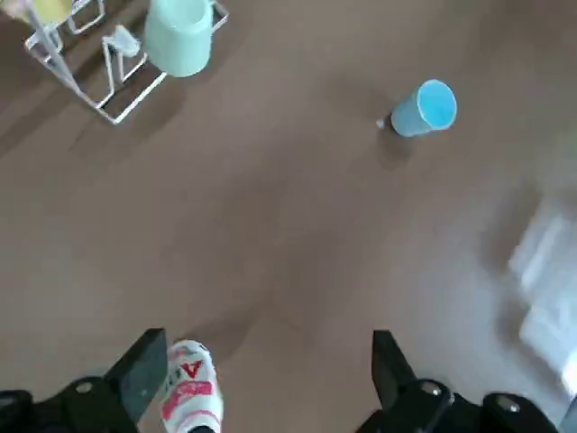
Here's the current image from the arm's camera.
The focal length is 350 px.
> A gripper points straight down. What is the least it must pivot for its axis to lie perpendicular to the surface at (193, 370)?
88 deg
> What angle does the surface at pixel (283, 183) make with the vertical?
90 deg
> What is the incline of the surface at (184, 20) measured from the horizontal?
4 deg
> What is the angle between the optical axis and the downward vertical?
20 deg
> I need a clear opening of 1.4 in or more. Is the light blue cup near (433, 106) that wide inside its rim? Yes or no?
Yes
